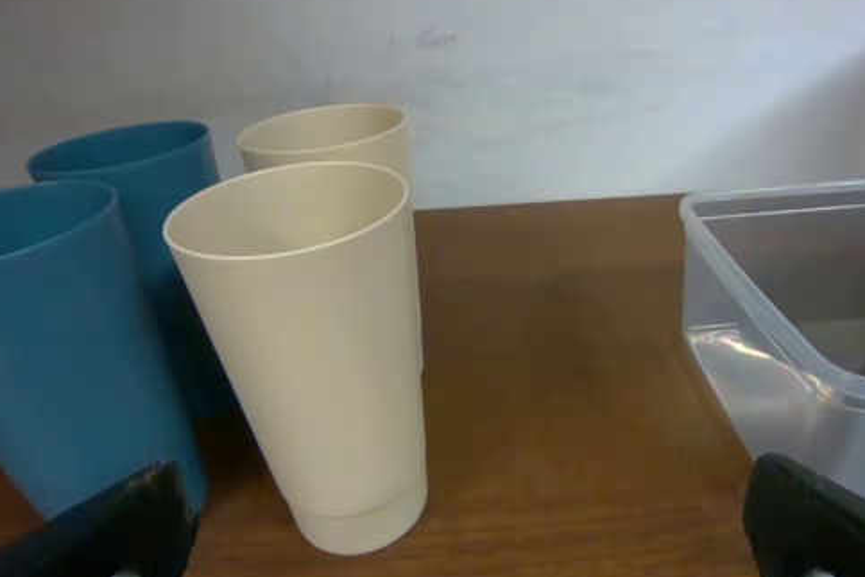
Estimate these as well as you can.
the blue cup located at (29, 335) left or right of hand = Left.
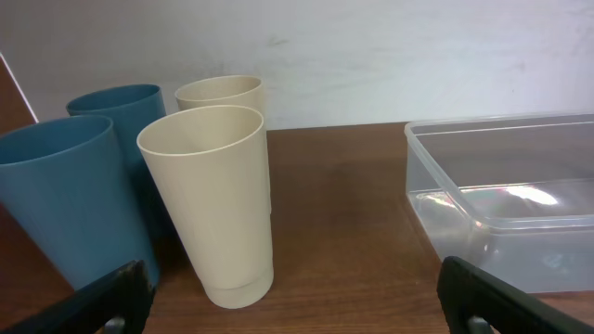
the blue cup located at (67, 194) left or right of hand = Left.
